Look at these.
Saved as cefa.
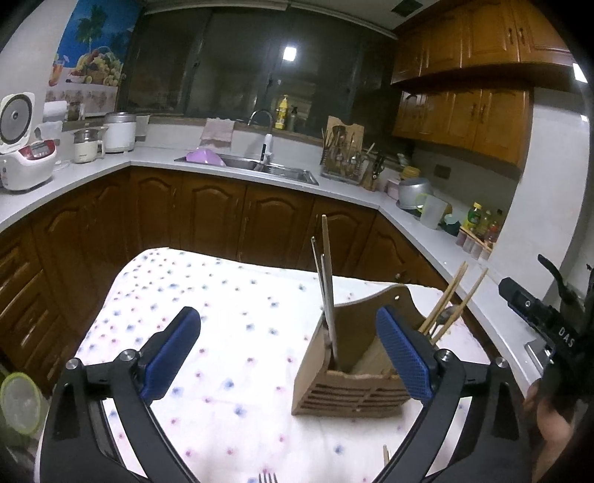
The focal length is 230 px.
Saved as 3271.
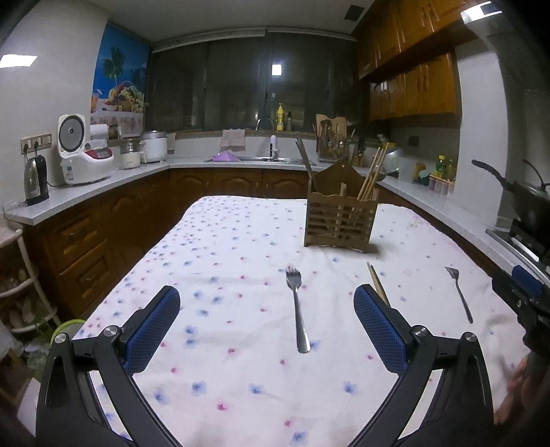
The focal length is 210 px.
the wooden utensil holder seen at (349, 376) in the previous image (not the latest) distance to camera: 18.6 cm
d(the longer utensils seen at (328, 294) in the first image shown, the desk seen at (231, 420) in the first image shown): 19.6 cm
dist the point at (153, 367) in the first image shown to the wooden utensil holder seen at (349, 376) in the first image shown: 18.3 cm
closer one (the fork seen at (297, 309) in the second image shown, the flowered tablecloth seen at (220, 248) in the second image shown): the fork
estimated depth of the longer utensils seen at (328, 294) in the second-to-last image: 20.6 cm
